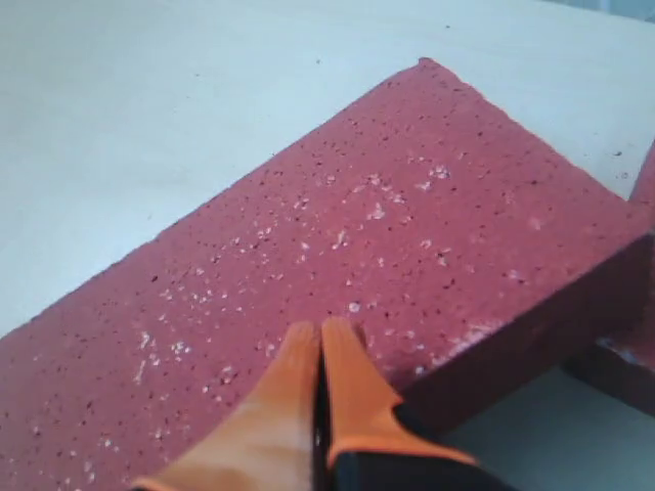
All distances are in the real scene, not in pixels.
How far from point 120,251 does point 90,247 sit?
2.0cm

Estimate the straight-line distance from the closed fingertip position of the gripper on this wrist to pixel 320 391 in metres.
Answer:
0.02

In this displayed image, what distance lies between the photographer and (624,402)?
197 mm

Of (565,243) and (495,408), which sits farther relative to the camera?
(495,408)

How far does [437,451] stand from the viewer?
0.225ft

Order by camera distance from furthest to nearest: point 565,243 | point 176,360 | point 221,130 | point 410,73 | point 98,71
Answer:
point 98,71 → point 221,130 → point 410,73 → point 176,360 → point 565,243

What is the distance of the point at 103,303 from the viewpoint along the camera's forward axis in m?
0.18

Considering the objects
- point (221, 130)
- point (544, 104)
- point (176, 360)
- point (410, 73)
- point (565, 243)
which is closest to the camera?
point (565, 243)

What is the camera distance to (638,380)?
0.559 feet

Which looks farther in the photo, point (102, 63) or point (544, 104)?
point (102, 63)

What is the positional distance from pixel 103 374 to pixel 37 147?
0.23 metres

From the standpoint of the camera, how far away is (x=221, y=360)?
0.15 meters

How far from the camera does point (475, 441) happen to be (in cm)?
20.5

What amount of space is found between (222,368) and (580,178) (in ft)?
0.39

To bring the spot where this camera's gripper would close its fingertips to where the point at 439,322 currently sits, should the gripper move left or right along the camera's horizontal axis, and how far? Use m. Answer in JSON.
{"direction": "right", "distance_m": 0.031}

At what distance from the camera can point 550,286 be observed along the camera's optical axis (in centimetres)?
13.3

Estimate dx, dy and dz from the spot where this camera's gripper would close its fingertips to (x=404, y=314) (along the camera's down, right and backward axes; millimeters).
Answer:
(-6, 23, -22)

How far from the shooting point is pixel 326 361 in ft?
0.32

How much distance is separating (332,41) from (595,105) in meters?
0.15

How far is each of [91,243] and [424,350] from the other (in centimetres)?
22.1

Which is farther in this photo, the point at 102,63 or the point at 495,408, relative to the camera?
the point at 102,63

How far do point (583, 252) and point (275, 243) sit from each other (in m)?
0.09

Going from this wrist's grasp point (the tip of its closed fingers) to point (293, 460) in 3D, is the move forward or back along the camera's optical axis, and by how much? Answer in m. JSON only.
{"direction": "back", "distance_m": 0.056}

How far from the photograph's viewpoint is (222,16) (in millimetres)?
346

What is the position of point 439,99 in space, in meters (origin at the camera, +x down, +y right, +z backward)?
(-0.042, 0.039, -0.174)

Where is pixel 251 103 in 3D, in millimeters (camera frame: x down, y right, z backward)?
(-72, -46, -306)

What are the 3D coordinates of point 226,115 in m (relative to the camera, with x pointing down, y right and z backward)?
(-0.065, -0.061, -0.307)
